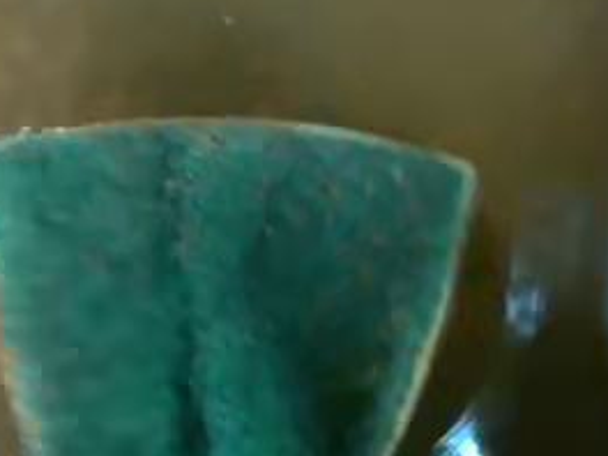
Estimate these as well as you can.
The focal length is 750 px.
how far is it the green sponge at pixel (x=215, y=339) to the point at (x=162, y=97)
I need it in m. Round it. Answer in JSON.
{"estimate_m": 0.03}
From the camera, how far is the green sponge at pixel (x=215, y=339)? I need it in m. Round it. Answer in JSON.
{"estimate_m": 0.09}
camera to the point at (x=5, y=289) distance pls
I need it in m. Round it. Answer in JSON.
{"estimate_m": 0.09}
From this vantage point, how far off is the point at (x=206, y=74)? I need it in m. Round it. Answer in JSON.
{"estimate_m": 0.10}
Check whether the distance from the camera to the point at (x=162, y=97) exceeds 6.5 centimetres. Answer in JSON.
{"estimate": true}
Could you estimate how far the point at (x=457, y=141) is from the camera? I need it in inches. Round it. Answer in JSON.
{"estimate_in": 4}
